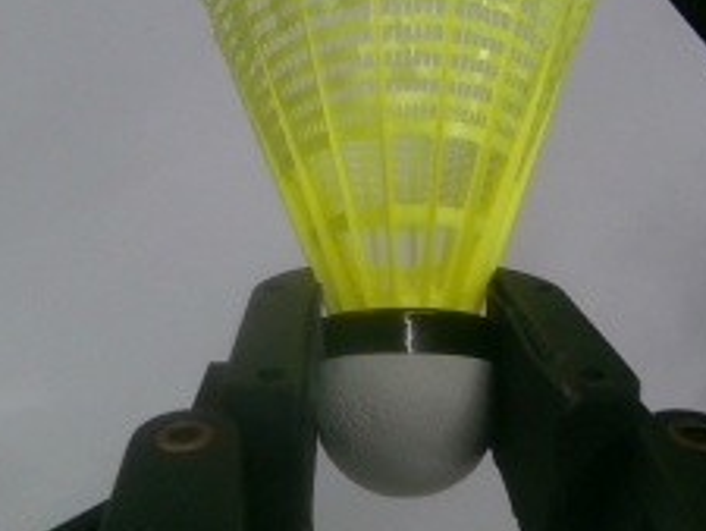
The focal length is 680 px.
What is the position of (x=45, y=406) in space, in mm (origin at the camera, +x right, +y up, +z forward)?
(-117, -54, 253)

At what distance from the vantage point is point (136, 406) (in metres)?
0.27

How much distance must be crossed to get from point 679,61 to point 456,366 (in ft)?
1.51

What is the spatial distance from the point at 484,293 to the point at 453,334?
14mm

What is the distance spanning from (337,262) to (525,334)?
2.8 cm

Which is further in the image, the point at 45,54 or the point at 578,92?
the point at 578,92

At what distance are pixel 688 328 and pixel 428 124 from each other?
1.142 ft

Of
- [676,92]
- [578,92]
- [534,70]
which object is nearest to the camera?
[534,70]

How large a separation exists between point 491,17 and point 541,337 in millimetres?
43

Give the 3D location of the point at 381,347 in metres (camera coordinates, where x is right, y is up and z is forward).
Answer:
(0.004, -0.011, 0.092)

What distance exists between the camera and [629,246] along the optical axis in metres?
0.39

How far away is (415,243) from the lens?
3.76 inches

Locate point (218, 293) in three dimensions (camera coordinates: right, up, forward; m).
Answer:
(-0.059, -0.012, 0.295)

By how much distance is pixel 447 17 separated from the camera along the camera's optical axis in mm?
90

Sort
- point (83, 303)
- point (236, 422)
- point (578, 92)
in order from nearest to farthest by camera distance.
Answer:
point (236, 422) < point (83, 303) < point (578, 92)

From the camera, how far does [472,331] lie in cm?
9.4

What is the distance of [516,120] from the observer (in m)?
0.10

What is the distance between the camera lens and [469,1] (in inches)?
3.56

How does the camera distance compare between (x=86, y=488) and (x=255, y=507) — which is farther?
(x=86, y=488)

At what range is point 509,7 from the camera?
0.303 ft

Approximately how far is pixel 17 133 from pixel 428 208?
0.25 metres

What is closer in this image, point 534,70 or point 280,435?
point 280,435

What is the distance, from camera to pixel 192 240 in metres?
0.30
